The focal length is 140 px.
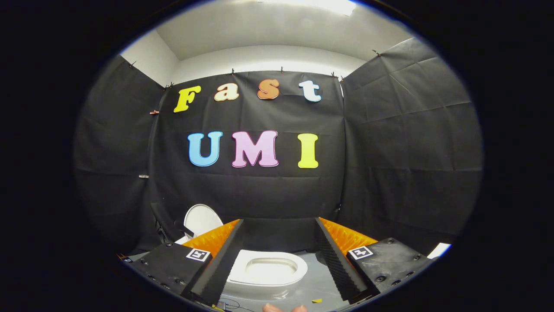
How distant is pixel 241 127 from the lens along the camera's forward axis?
107.5cm

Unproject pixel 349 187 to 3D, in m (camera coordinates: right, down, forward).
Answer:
(0.578, 0.285, 1.043)

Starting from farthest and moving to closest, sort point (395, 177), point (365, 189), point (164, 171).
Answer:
point (164, 171)
point (365, 189)
point (395, 177)

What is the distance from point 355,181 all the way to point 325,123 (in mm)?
613

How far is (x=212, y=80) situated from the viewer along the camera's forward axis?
1082 millimetres

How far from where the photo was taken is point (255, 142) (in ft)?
3.531

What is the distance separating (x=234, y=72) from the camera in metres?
1.109

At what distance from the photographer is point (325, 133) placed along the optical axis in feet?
3.656

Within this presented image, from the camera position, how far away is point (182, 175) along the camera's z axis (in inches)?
39.90

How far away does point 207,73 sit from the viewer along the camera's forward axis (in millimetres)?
1141

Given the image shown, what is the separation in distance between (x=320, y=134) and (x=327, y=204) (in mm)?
691

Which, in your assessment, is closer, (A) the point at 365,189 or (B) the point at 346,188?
(A) the point at 365,189

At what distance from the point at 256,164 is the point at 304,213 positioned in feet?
2.053

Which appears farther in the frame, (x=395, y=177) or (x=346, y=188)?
(x=346, y=188)

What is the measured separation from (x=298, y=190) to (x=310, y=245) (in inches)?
27.71

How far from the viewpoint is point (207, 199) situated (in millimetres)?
1024

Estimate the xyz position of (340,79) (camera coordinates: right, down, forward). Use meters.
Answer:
(0.653, -0.983, 1.176)

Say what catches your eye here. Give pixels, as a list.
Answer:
- grey floor (318, 277)
- white rounded panel (202, 220)
